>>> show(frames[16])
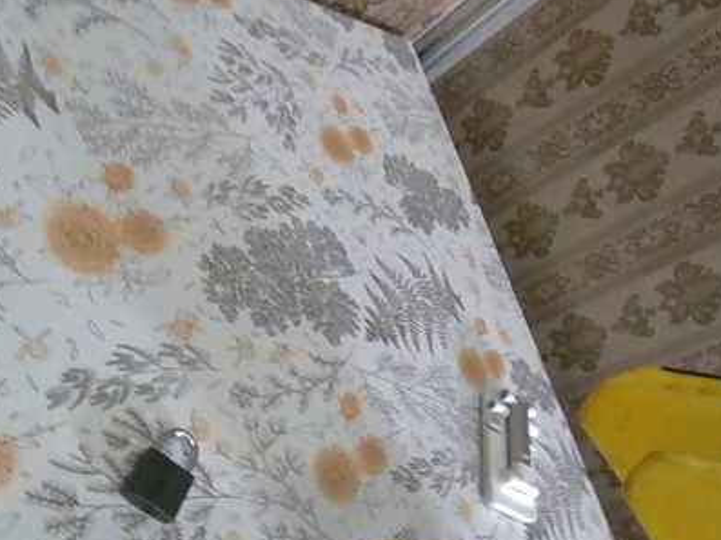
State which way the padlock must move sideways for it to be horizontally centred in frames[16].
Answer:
Right.
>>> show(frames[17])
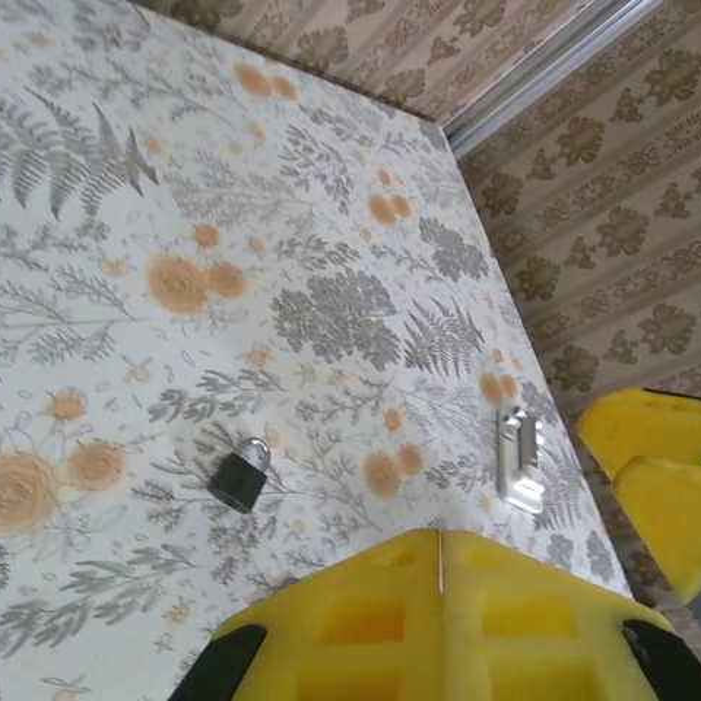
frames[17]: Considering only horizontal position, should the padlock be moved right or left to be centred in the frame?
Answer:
Right.
